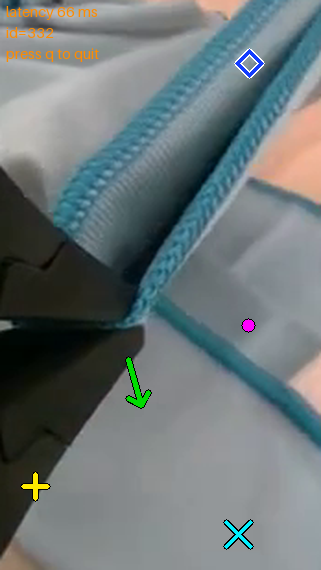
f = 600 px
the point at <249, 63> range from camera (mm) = 132
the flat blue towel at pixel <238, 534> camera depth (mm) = 157
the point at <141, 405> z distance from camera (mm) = 184
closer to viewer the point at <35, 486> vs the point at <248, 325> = point at <35, 486>
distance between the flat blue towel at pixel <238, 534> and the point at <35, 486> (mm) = 103
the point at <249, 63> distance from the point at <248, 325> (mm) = 97
